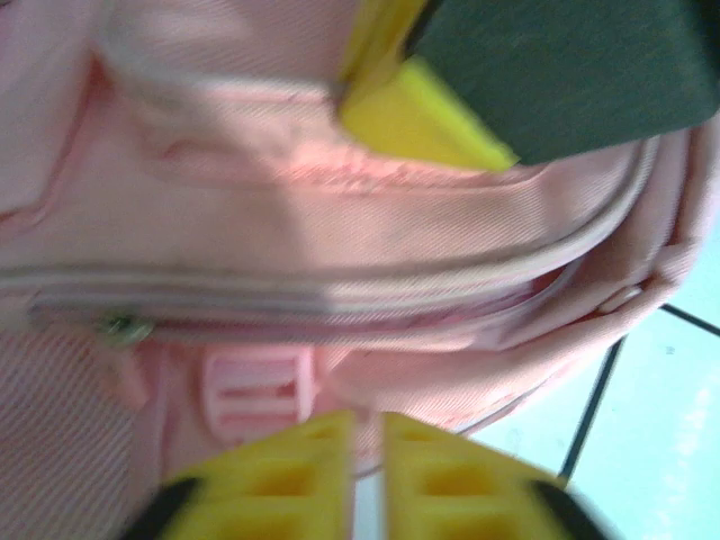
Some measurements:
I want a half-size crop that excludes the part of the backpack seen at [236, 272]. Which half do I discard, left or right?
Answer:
Left
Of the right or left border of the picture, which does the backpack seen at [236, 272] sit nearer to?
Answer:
Left
